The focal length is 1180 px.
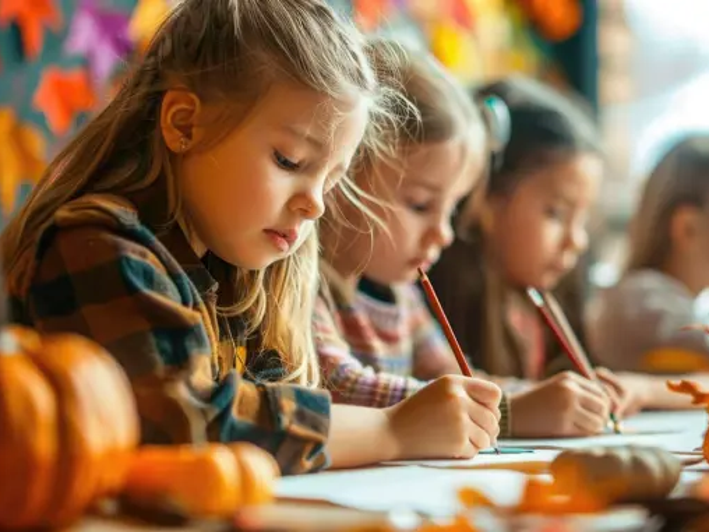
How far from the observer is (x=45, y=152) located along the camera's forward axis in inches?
81.5

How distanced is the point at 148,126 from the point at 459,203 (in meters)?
0.87

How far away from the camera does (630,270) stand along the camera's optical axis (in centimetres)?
223

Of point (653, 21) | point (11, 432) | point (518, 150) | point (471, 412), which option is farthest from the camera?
point (653, 21)

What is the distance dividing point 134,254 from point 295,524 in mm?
348

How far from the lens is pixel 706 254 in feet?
7.03

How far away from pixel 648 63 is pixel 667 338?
1.29m

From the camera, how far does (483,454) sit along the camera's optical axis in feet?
3.56

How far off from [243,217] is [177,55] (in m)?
0.17

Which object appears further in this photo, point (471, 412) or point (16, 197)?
point (16, 197)

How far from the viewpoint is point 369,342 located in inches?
59.6

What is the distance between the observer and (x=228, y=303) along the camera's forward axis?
3.91 ft

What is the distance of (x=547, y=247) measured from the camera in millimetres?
1900

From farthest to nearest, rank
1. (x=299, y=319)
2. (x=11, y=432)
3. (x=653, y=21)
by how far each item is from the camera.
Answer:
(x=653, y=21) > (x=299, y=319) > (x=11, y=432)

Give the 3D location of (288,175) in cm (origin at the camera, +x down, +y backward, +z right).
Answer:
(-8, -106, -6)

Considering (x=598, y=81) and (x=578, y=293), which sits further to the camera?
(x=598, y=81)

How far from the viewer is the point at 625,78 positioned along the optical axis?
121 inches

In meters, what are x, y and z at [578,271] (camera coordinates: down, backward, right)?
(0.01, -2.16, 0.41)

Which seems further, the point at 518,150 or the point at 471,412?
the point at 518,150

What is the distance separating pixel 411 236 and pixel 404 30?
1.31 m

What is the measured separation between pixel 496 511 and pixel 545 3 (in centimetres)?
260

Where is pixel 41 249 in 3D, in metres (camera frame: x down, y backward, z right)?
(-0.01, -0.96, -0.25)

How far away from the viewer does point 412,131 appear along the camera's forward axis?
58.0 inches
